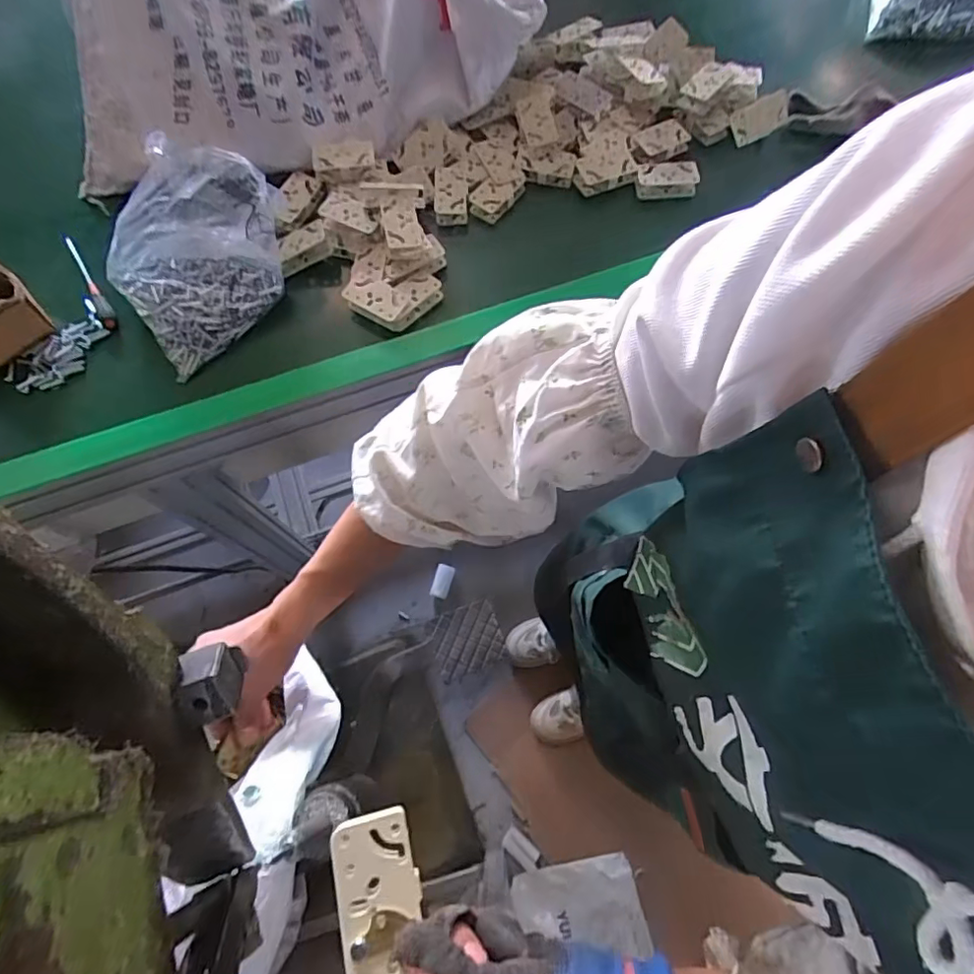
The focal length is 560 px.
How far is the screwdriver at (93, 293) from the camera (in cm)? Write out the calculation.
Edges: (63, 237), (116, 329)
Real span across the line of sight: about 13.5 cm
Span in the image = sqrt((116 - 63)^2 + (329 - 237)^2) = 106 px
Depth = focal length * real span / span in the image = 560 * 13.5 / 106 = 71.3 cm
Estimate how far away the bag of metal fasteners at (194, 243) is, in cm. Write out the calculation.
Edges: (184, 144), (184, 382)
Real span across the line of sight: about 28.0 cm
Span in the image = 382 - 144 = 238 px
Depth = focal length * real span / span in the image = 560 * 28.0 / 238 = 65.9 cm
